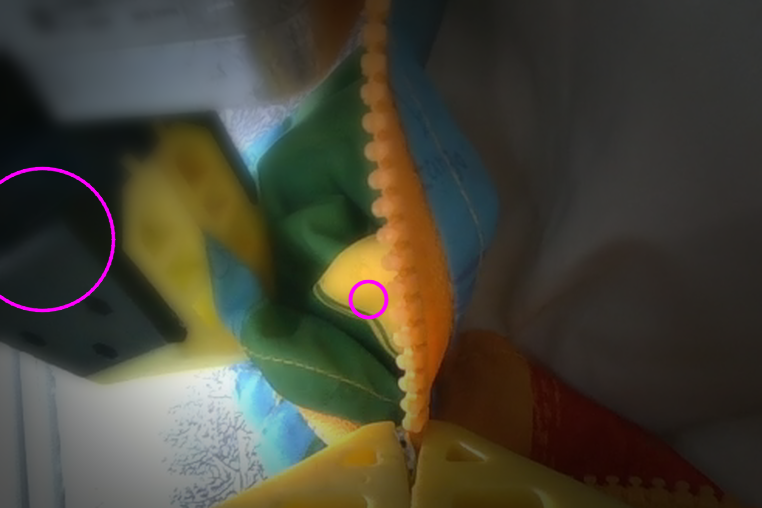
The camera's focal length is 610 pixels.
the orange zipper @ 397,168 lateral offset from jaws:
left by 2 mm
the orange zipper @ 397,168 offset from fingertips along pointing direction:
12 mm
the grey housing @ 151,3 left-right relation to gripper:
left
